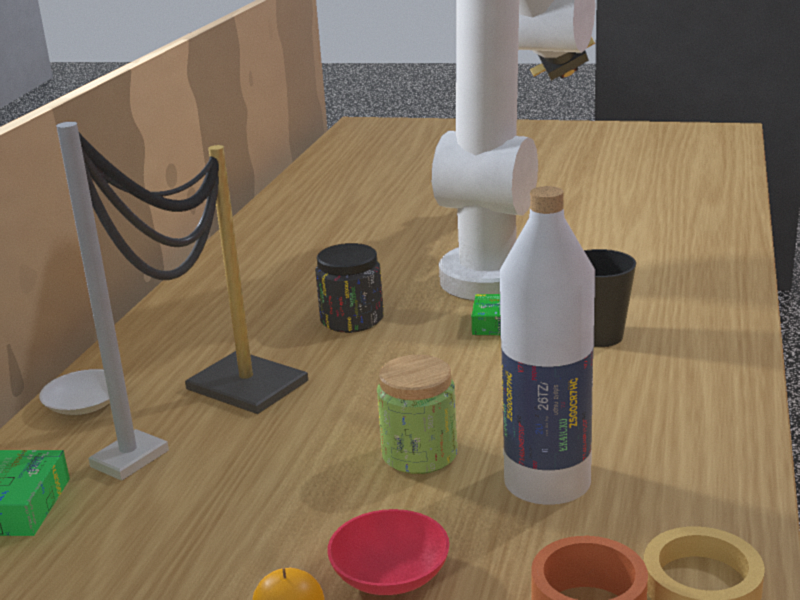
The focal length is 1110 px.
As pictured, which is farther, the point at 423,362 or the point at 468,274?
the point at 468,274

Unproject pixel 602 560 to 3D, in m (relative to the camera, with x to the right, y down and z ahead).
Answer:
(0.176, 0.227, 0.962)

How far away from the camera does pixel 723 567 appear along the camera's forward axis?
0.992 m

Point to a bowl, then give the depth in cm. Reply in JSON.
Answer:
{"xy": [76, 392], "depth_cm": 135.0}

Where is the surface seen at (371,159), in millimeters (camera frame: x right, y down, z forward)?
(-55, -272, 2143)

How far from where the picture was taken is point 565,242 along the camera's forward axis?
1001 mm

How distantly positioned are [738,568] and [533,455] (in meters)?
0.213

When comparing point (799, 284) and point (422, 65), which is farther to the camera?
point (422, 65)

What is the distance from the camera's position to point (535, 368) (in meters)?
1.032

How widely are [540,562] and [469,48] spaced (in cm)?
73.6

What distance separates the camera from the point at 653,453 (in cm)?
116.4

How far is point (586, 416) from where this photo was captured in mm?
1070

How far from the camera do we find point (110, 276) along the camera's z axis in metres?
1.595

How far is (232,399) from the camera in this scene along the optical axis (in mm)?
1299

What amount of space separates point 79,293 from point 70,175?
0.481 meters

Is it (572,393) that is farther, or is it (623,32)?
(623,32)

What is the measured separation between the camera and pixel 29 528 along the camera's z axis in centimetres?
109.0

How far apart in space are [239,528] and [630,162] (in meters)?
1.211
